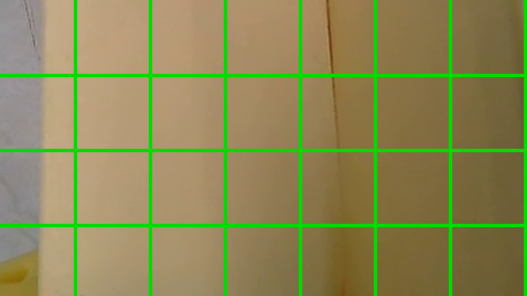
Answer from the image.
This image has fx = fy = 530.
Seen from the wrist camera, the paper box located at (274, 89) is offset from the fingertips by 1.1cm to the right.
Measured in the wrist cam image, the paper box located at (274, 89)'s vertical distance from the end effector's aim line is 3.8cm up.
